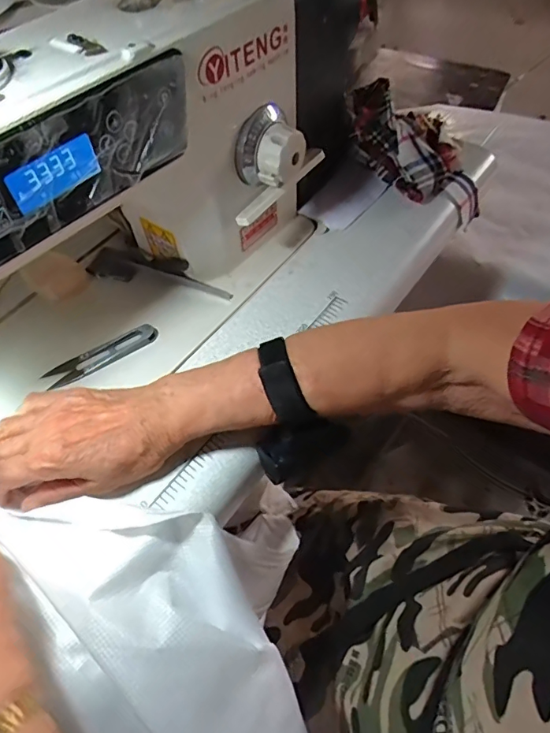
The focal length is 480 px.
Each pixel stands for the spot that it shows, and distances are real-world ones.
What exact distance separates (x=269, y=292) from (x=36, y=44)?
0.807ft

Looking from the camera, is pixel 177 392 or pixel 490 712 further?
pixel 177 392

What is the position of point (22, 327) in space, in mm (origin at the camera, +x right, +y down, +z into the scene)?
(-232, -36, 443)

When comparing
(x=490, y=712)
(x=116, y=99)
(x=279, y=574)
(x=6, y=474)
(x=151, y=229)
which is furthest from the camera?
(x=151, y=229)

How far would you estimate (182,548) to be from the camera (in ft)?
1.08

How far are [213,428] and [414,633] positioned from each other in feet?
0.71

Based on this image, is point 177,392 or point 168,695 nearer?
point 168,695

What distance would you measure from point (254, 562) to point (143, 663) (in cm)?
9.5

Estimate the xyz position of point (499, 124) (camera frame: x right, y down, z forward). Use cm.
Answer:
(35.1, -37.8, 75.3)

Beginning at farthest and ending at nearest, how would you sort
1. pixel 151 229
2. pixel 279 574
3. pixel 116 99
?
pixel 151 229 > pixel 279 574 > pixel 116 99

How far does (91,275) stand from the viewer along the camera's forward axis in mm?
469

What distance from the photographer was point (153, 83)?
0.29 meters

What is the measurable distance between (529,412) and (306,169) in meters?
0.31

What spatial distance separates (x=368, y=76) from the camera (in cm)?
137.1

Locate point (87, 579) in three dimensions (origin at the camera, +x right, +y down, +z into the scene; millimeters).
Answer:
(-114, 130, 294)

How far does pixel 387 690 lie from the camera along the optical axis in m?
0.35

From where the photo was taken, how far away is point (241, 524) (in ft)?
2.00

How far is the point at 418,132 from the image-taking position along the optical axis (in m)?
0.47

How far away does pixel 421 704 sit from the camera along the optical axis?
0.32 meters

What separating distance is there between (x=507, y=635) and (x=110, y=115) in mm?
373

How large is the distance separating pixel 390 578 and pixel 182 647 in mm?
225

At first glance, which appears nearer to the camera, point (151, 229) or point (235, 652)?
point (235, 652)

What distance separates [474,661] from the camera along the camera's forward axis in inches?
11.04
